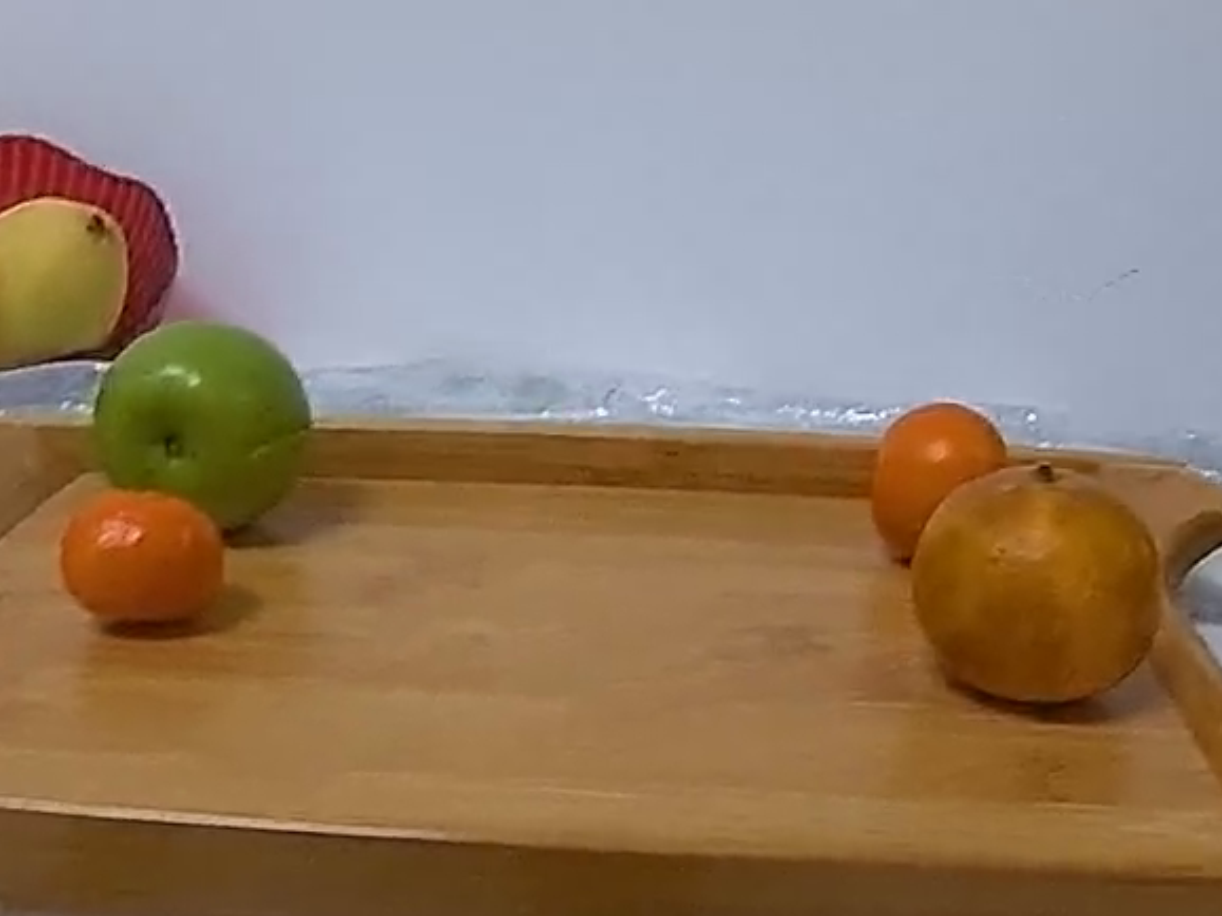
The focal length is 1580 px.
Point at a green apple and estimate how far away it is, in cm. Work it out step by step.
Pixel: (197, 410)
Endpoints: (105, 377), (302, 457)
Span in the image = √((302 - 105)² + (457 - 377)²) = 213 px
True span ≈ 5.7 cm
Distance from the camera = focal length × true span / span in the image = 1580 × 5.7 / 213 = 42.3 cm
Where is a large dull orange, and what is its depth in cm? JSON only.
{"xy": [1041, 573], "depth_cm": 28.8}
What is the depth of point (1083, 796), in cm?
27.2
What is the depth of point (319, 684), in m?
0.33
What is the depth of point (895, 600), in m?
0.37
